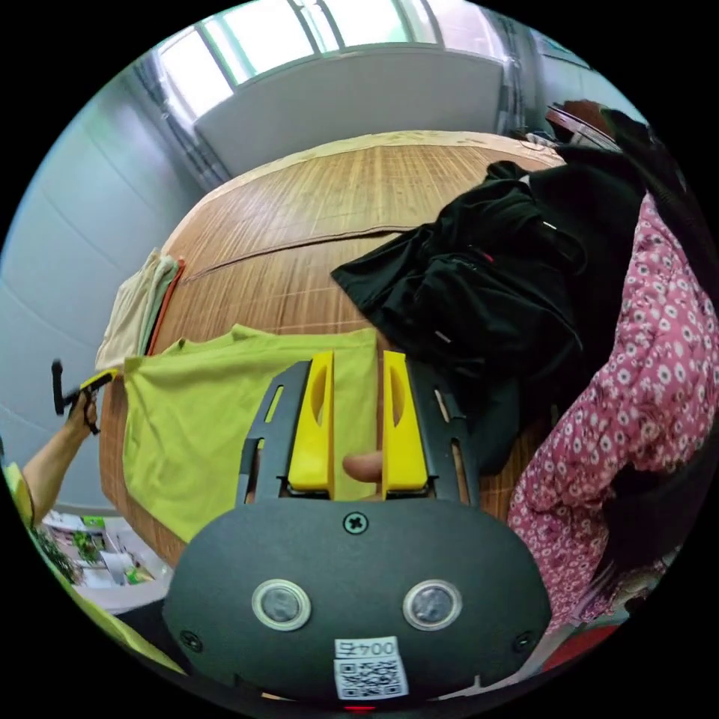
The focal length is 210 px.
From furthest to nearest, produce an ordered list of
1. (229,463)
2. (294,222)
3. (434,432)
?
1. (294,222)
2. (229,463)
3. (434,432)

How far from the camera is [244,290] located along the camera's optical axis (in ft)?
1.099

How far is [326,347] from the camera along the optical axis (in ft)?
0.861

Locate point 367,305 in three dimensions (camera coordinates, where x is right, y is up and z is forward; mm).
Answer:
(7, 78, 265)

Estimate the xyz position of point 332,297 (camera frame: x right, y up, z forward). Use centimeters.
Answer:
(-4.3, 9.7, 28.9)

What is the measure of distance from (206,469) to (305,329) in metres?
0.260

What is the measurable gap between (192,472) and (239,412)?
145mm

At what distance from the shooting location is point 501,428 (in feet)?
0.550

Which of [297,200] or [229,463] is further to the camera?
[297,200]

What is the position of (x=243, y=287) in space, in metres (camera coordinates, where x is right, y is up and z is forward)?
(-0.223, 0.145, 0.338)

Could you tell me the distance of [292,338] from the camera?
0.274 m

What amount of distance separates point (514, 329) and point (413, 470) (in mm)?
175

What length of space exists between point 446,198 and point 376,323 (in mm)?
319

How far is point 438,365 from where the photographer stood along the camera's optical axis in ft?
0.718

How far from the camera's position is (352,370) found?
246 millimetres

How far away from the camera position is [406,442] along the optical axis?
0.234 feet

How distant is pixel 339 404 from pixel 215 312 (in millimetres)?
312

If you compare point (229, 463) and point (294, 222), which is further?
point (294, 222)

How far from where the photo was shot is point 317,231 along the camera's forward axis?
1.126ft

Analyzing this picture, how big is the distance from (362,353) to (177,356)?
0.376 metres

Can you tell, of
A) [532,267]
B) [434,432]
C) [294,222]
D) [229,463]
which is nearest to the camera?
[434,432]

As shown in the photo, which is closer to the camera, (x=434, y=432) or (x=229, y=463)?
(x=434, y=432)

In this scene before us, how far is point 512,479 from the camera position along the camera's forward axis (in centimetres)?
17.6
